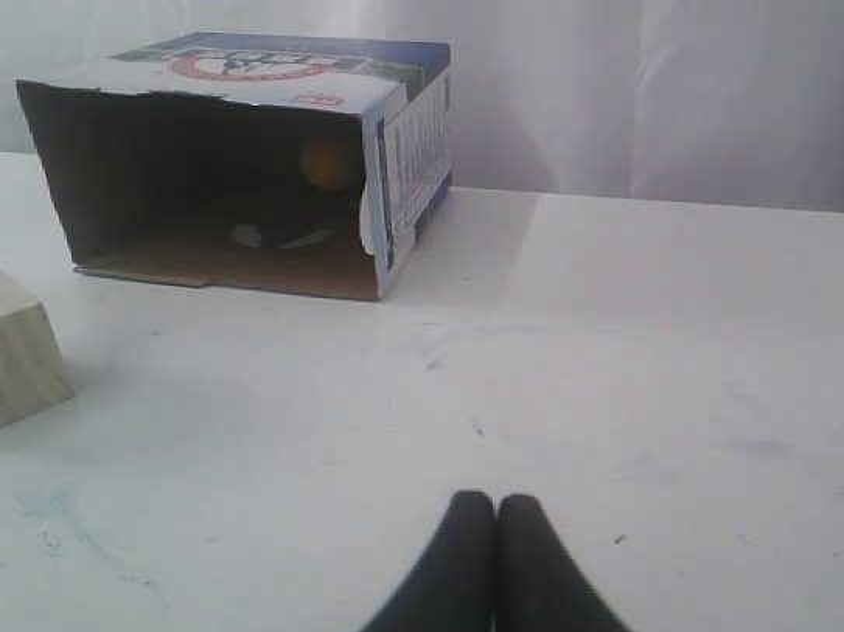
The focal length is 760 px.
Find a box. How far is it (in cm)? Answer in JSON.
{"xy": [212, 159], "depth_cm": 65.7}
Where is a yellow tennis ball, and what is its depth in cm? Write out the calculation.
Pixel: (330, 162)
Endpoints: (331, 138), (331, 191)
Apparent size = 191 - 138 = 53 px
True size ≈ 4.5 cm
Distance from the camera = focal length * true size / apparent size = 760 * 4.5 / 53 = 64.5 cm
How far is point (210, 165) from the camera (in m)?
0.657
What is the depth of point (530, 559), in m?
0.091
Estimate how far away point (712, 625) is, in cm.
30.4
